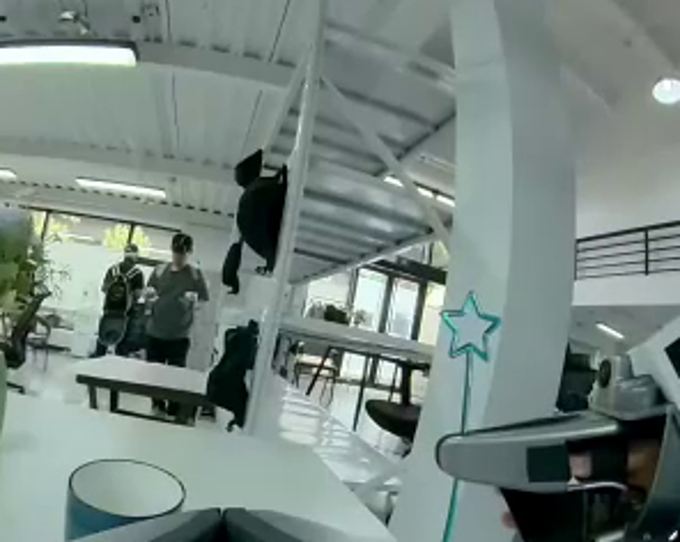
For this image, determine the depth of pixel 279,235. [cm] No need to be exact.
92 centimeters.

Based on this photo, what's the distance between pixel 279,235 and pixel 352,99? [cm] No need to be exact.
85 centimeters.

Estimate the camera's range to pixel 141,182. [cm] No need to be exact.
439 centimeters.

